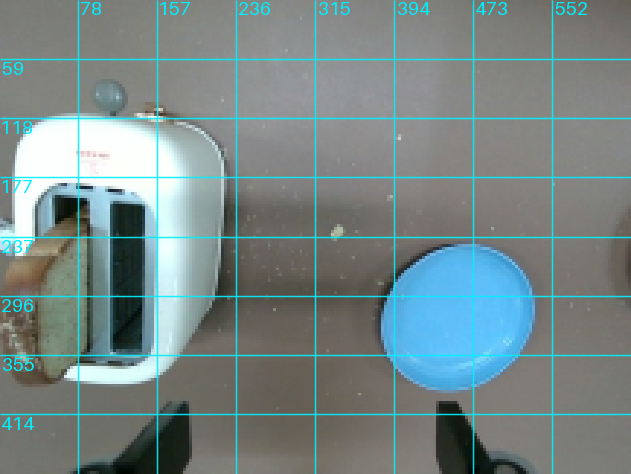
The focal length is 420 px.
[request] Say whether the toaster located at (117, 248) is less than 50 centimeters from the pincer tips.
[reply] yes
